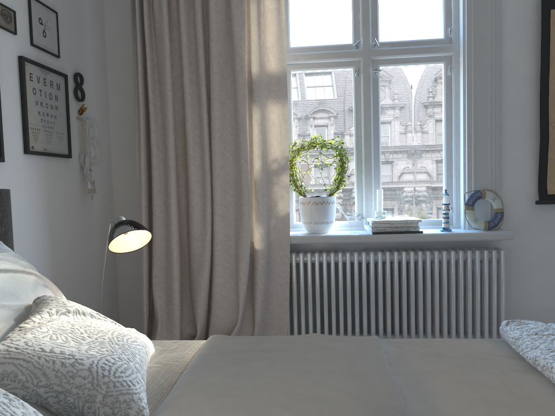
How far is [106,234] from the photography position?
2.83m

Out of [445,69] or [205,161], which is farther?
[445,69]

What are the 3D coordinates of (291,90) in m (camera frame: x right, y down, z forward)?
(0.09, -0.76, 2.88)

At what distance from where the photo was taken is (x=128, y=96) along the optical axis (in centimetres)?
287

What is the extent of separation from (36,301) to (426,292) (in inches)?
79.0

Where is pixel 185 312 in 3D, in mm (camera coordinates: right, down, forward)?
(-514, 531, 2671)

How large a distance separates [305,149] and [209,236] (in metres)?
0.73

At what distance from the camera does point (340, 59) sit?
2808 mm

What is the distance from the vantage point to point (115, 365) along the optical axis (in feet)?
3.43

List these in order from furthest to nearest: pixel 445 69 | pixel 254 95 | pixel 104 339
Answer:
pixel 445 69 → pixel 254 95 → pixel 104 339

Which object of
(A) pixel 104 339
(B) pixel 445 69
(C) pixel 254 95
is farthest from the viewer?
(B) pixel 445 69

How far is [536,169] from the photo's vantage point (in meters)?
2.67

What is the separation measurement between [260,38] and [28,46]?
1.10 m

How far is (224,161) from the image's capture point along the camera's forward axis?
2.59m

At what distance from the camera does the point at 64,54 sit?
242cm

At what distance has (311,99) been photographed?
289 centimetres

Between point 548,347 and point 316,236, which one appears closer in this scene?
point 548,347

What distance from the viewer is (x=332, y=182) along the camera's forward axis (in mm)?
2766

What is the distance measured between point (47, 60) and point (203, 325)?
1532 millimetres

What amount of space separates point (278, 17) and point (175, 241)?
1.30 metres

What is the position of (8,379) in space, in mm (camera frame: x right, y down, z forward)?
(-522, 316, 932)

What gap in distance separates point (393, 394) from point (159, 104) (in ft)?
6.84
